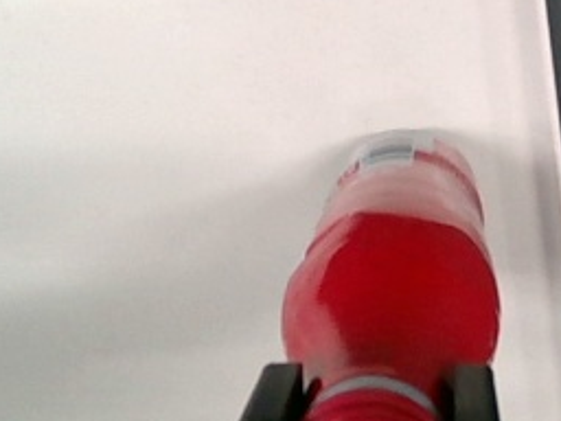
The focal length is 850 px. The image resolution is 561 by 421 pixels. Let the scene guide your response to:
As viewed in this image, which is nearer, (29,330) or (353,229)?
(353,229)

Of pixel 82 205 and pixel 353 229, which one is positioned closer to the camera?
pixel 353 229

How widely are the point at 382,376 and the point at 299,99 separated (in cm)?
17.0

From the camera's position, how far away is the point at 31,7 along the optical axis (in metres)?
0.308

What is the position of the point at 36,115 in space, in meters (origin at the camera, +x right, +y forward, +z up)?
(-0.087, 0.320, 0.035)

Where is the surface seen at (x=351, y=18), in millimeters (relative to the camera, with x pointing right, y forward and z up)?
(24, 286, 66)

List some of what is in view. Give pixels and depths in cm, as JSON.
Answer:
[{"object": "pale pinkish-beige tray", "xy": [40, 189], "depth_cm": 32.9}, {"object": "coke bottle", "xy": [391, 292], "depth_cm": 16.9}]

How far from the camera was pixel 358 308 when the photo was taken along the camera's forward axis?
166 millimetres

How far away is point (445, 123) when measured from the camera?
291 mm

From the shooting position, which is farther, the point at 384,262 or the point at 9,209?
the point at 9,209

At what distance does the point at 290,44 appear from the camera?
0.962 ft

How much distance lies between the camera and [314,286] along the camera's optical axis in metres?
0.180

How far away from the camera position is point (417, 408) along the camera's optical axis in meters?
0.134

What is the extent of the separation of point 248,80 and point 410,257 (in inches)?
5.51

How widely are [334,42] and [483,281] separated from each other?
133 mm

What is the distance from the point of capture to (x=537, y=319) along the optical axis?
305 millimetres

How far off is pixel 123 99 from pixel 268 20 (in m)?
0.060

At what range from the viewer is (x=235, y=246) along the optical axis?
1.052 ft
